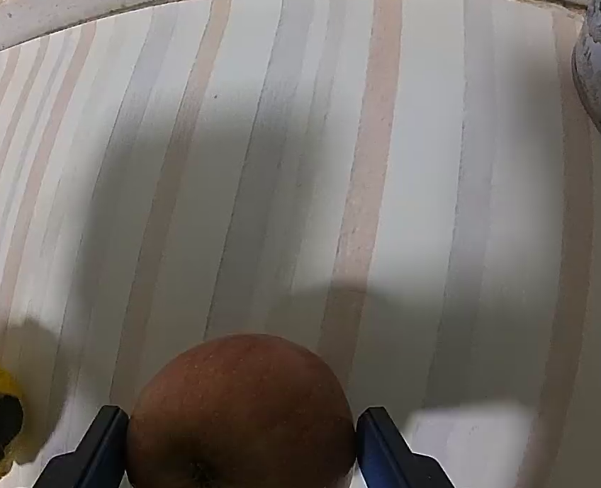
Which is further into the scene, the spot at (247, 485) or the spot at (357, 326)? Reply in plain English.
Answer: Between the spot at (247, 485) and the spot at (357, 326), the one lying at greater depth is the spot at (357, 326).
camera to the spot at (133, 472) distance pls
Reply in plain English.
Answer: From the lens, the spot at (133, 472) is about 89 millimetres away.
distance from camera to the spot at (526, 74)? Reply in plain English.
Answer: Seen from the camera, the spot at (526, 74) lies at a depth of 154 millimetres.
How far from the spot at (480, 372) is the spot at (357, 326)? Reply in plain English.
Answer: The distance of the spot at (357, 326) from the spot at (480, 372) is about 46 millimetres.
Using depth, how far is the spot at (217, 280) from the spot at (133, 472)? Reply in plain English.
Answer: From the spot at (217, 280) to the spot at (133, 472) it is 88 millimetres.
How far does the spot at (428, 185) lie from the point of view of this shot? Reply in plain English.
Answer: The distance between the lens and the spot at (428, 185) is 155 millimetres.
